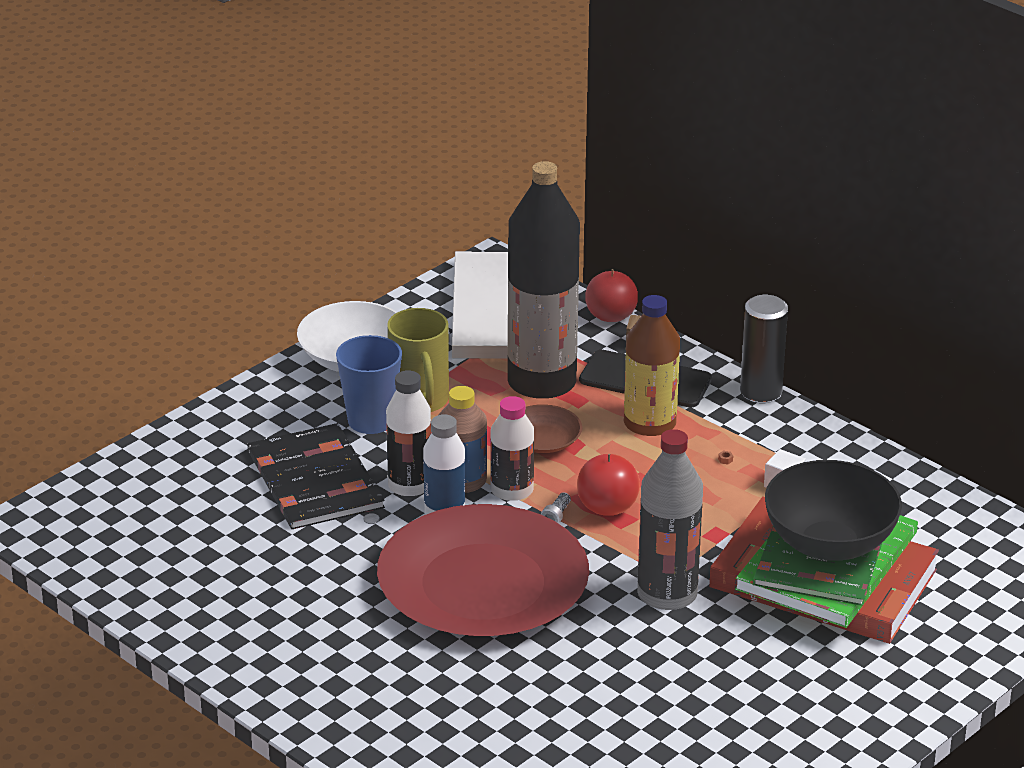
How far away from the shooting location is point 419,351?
11.799ft

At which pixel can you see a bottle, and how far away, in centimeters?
(670,527), 326.6 centimeters

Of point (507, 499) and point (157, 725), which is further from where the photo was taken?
point (157, 725)

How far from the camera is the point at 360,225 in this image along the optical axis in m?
5.465

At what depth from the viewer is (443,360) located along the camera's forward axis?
3625 mm

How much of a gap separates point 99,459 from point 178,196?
6.674 feet

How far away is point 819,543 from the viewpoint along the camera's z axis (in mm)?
3262

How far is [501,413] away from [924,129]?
2.157 feet

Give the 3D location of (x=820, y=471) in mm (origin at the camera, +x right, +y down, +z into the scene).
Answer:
(358, 101, 3385)

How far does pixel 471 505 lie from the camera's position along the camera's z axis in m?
3.456

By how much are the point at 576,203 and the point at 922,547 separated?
2242mm

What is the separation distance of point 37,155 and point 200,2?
0.696m

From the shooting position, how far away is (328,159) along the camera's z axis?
5.664 meters

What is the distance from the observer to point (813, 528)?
336.3 cm

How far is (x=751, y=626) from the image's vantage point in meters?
3.311

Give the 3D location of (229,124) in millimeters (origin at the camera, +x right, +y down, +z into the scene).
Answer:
(-559, -513, 5775)

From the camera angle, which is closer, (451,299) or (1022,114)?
(1022,114)
